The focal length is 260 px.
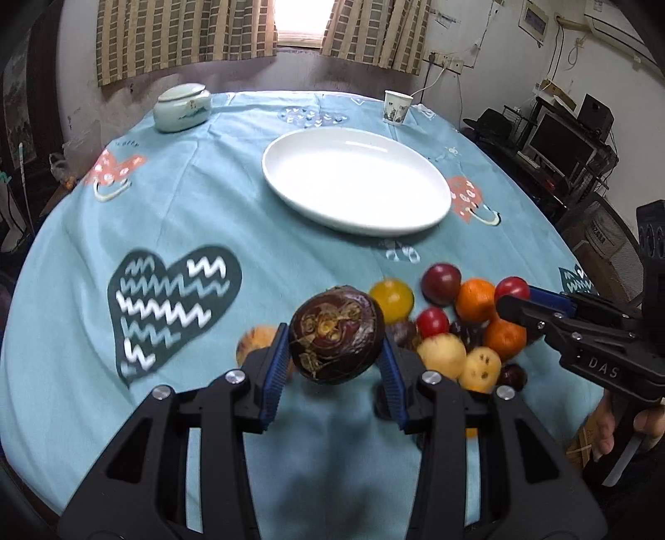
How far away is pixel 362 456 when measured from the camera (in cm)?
13.7

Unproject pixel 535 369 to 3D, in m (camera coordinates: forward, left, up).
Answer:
(0.192, -0.219, -0.113)

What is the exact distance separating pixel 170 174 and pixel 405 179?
353 millimetres

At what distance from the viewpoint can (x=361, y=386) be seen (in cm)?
17.3

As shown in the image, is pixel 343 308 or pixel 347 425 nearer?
pixel 343 308

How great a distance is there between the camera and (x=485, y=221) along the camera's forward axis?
1.139ft

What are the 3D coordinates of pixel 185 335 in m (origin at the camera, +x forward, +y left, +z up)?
(0.174, 0.117, -0.058)

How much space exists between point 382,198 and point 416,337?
0.677 ft

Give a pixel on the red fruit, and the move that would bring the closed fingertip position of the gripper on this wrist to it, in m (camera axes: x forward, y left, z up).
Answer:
[512, 287], offset (0.016, -0.127, 0.018)

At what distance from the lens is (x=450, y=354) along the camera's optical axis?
0.157 metres

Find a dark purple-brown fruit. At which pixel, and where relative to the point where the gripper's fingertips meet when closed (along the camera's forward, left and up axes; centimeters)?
(336, 334), offset (-3.0, -0.2, 0.6)

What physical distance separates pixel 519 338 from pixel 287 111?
1.991ft

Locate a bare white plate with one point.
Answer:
[355,180]

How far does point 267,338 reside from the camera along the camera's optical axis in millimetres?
156

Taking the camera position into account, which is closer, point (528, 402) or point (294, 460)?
point (294, 460)

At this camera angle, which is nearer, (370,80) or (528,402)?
(528,402)

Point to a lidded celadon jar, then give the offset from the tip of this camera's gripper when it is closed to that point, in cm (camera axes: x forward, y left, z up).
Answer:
[180,107], offset (23.7, 29.9, 34.4)

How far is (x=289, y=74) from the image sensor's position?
36.36 inches

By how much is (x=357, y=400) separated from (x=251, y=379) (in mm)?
119

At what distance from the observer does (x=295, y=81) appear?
0.958 meters

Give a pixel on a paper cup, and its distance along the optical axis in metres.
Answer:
[396,107], 0.523 metres

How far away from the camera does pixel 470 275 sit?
0.267m

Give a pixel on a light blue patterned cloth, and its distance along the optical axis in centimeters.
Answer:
(199, 199), 27.6 centimeters
